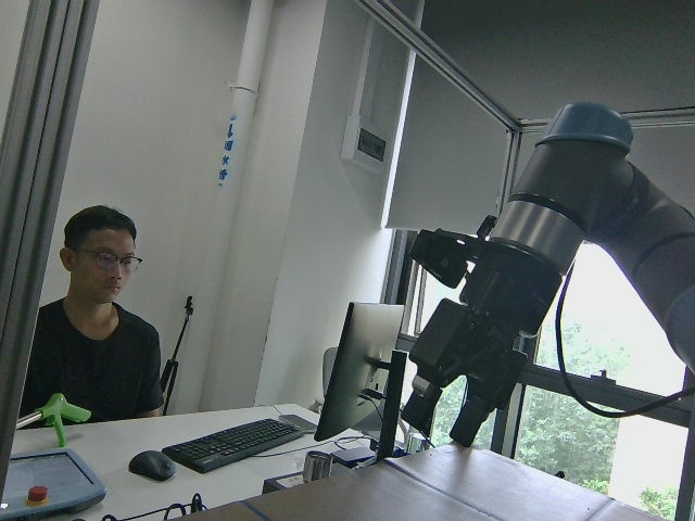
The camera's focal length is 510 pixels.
less depth (point (83, 251) vs point (40, 164)):
Point (40, 164)
point (539, 505) distance from lens:
1.06 meters
lens-to-point (292, 138) distance:
2.52 meters
depth to point (202, 447):
1.26 meters
depth to point (104, 395):
1.41 meters
